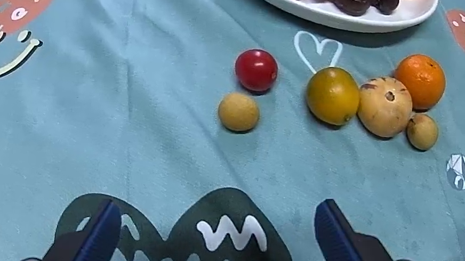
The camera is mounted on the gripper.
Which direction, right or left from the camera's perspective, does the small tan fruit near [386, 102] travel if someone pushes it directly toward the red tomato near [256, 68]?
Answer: Left
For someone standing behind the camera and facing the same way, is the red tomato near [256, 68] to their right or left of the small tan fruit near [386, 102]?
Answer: Left
